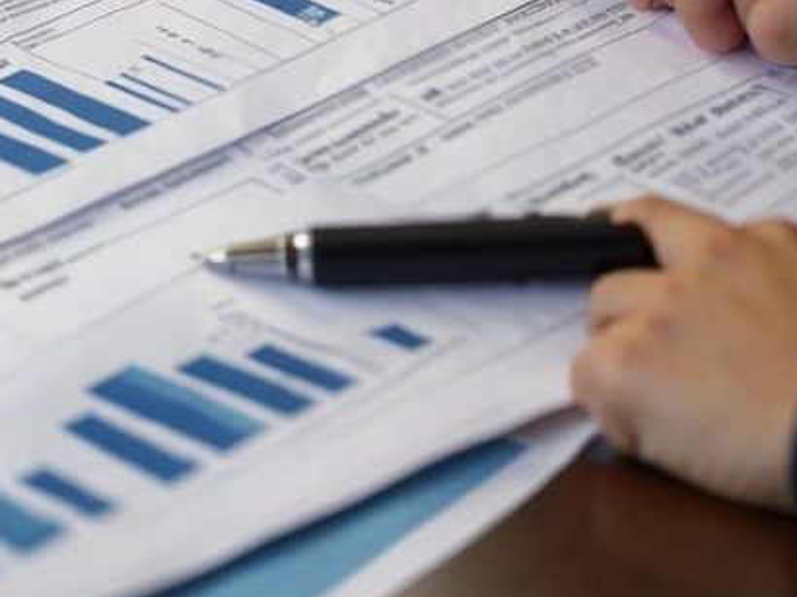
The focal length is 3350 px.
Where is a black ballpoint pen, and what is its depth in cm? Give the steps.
Pixel: (442, 253)
Edge pixels: (207, 261), (648, 245)
Size in the image = sqrt((648 - 207)**2 + (261 - 245)**2) = 441 px
Real size ~ 10.2 cm
Depth = focal length * real size / size in the image = 3350 * 10.2 / 441 = 77.5 cm
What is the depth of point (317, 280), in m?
0.77
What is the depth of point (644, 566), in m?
0.71
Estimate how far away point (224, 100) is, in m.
0.84
